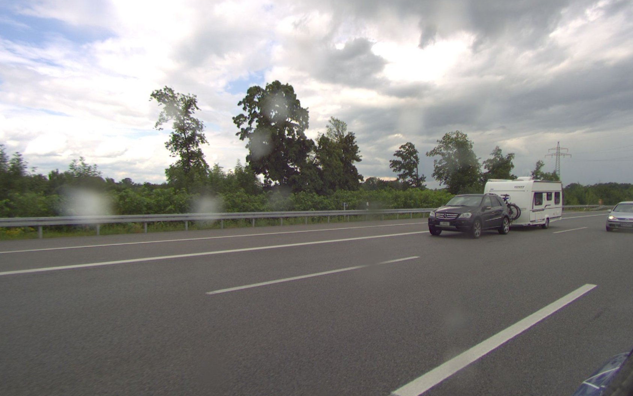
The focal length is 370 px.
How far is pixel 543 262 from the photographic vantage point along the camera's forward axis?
9005mm

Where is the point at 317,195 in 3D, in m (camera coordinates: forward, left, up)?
(27.35, -0.02, 0.14)

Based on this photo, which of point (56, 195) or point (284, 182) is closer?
point (56, 195)

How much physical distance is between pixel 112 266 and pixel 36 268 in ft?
4.82

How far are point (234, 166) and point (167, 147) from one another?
27.4 ft

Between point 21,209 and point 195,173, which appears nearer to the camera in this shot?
point 21,209

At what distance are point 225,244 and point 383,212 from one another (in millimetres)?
20620

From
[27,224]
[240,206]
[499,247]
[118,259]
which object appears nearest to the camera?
[118,259]

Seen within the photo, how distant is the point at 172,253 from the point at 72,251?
115 inches

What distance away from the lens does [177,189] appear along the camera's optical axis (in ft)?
70.1

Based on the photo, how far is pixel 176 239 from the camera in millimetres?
12997

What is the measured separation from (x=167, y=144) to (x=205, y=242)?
22540mm

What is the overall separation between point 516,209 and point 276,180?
17920mm

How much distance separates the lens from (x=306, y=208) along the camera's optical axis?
26.0 meters

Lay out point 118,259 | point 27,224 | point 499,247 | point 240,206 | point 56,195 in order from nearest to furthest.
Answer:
point 118,259 → point 499,247 → point 27,224 → point 56,195 → point 240,206

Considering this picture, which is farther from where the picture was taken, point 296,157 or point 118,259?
point 296,157

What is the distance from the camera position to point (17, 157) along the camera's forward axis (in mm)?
17118

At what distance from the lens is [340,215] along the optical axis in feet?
93.5

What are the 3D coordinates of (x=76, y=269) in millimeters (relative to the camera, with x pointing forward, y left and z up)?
(7425, 4948, -1424)

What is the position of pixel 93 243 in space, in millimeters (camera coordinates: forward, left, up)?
(11735, 7263, -1419)

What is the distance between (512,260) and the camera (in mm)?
9186

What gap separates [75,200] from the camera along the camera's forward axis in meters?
17.5

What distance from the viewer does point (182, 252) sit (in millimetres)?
9893
